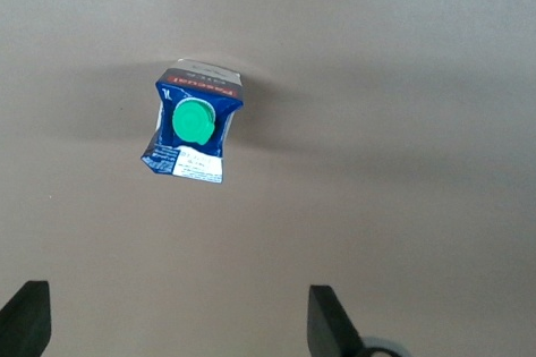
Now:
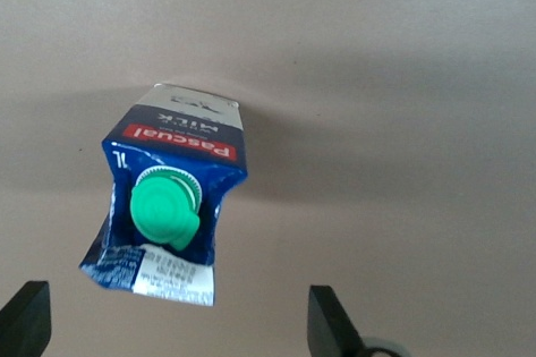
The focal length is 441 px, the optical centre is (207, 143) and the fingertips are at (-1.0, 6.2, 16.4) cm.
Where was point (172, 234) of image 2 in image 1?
[197, 136]
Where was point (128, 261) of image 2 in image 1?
[169, 157]
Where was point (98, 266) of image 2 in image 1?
[152, 157]
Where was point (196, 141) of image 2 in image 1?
[212, 86]
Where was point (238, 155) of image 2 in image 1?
[238, 94]
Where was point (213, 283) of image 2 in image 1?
[221, 170]
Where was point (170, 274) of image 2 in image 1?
[195, 164]
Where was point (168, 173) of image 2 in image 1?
[195, 102]
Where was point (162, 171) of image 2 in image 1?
[192, 100]
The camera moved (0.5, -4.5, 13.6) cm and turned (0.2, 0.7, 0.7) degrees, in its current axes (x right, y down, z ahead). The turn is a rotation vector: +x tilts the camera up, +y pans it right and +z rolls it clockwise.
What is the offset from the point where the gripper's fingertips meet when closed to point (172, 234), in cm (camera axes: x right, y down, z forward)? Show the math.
In image 1: (197, 136)
Lens distortion: small
With the camera's turn undone = (197, 136) rotated by (-0.2, -0.7, -0.7) degrees = (192, 138)
Parallax in y = 138 - 234 = -96 px
Pixels from centre = 138 - 143 = -5 px
Depth = (focal length * move down - pixels from centre * move ahead) / parallax = (441 * (-4.5) - (-5) * 13.6) / (-96) = (-1984.5 - (-68)) / (-96) = -1916.5 / (-96) = 20.0 cm
Right of the camera = (x - centre x) * depth / focal length = (172 - 207) * 20.0 / 441 = -1.6 cm
Down from the camera = (y - centre y) * depth / focal length = (234 - 143) * 20.0 / 441 = 4.1 cm
Offset = (right, down, depth) - fingertips = (-1.6, 4.1, 20.0) - (-1.0, 6.2, 16.4) = (-0.6, -2.1, 3.6) cm
Would closing now pinch that exact spot? no
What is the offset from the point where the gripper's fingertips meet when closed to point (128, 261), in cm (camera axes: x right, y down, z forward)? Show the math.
In image 1: (169, 157)
Lens distortion: small
With the camera's turn undone = (169, 157) rotated by (-0.2, -0.7, -0.7) degrees = (164, 159)
Parallax in y = 159 - 261 = -102 px
Pixels from centre = 159 - 143 = 16 px
Depth = (focal length * move down - pixels from centre * move ahead) / parallax = (441 * (-4.5) - 16 * 13.6) / (-102) = (-1984.5 - 217.6) / (-102) = -2202.1 / (-102) = 21.6 cm
Right of the camera = (x - centre x) * depth / focal length = (128 - 207) * 21.6 / 441 = -3.9 cm
Down from the camera = (y - centre y) * depth / focal length = (261 - 143) * 21.6 / 441 = 5.8 cm
Offset = (right, down, depth) - fingertips = (-3.9, 5.8, 21.6) - (-1.0, 6.2, 16.4) = (-2.9, -0.4, 5.2) cm
Would closing now pinch that exact spot? no
